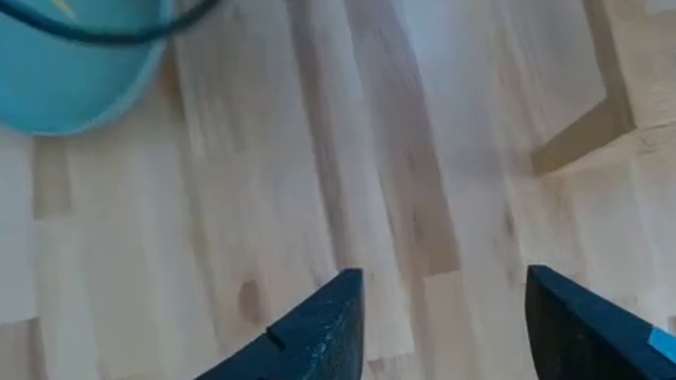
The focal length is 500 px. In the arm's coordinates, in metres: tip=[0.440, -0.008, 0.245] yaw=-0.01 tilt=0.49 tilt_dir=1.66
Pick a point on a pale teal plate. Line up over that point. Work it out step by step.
Pale teal plate: at (54, 86)
Going straight down, the gripper lands at: (434, 272)
Offset right in the image ≈ -0.284 m
Offset up in the image ≈ 0.137 m
Image right, in the arm's axes = (cos(yaw), sin(yaw)) = (cos(-0.01), sin(-0.01)) = (1.000, -0.010)
Image up, in the arm's axes = (-sin(yaw), cos(yaw)) = (0.010, 1.000)
Move = offset right × image right + offset up × image up = -0.284 × (1.000, -0.010) + 0.137 × (0.010, 1.000) = (-0.283, 0.140) m
Target = tip + move = (0.440, -0.008) + (-0.283, 0.140) = (0.157, 0.132) m
Length of the move = √((-0.283)² + 0.140²) = 0.316 m
Lined up before moving (within 0.02 m)? 0.316 ≥ 0.02, so no
